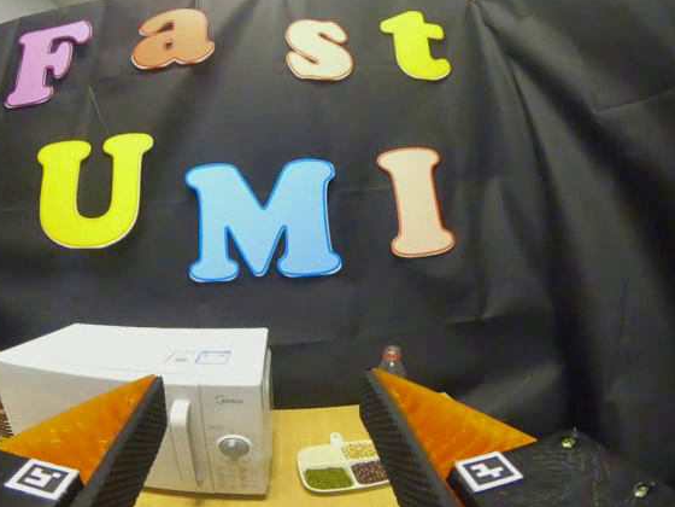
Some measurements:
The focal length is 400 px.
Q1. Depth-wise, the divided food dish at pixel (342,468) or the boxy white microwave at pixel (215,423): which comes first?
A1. boxy white microwave

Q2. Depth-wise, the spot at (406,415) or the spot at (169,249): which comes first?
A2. spot at (406,415)

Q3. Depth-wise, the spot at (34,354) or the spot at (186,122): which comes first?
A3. spot at (34,354)

